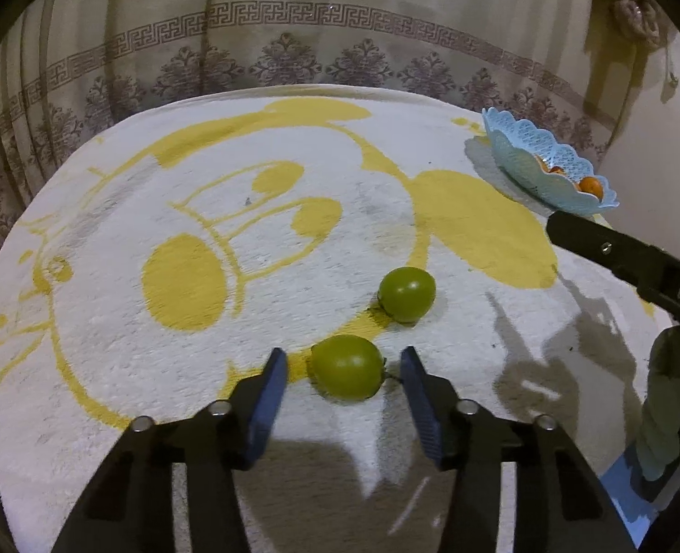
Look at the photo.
- What's the spatial distance between pixel (378, 230) and pixel (551, 115)?
A. 317.3 cm B. 70.1 cm C. 149.1 cm
- B. 70.1 cm
- Pixel (124, 291) to pixel (417, 241), how far?
A. 32.5 cm B. 19.6 cm C. 11.8 cm
- B. 19.6 cm
- What is the distance between the camera and pixel (417, 241)?
A. 12.2 cm B. 5.0 cm C. 19.0 cm D. 7.8 cm
- C. 19.0 cm
- Please tell me whether pixel (126, 412) or pixel (378, 230) is farther from the camera.
A. pixel (378, 230) B. pixel (126, 412)
- A. pixel (378, 230)
- Based on this photo, what's the distance between pixel (258, 174) and pixel (126, 412)?
A. 43.0 cm B. 20.3 cm
- B. 20.3 cm
- Compare the depth of pixel (551, 115) and pixel (258, 174); which is closer to the camera?
A. pixel (551, 115) B. pixel (258, 174)
- B. pixel (258, 174)
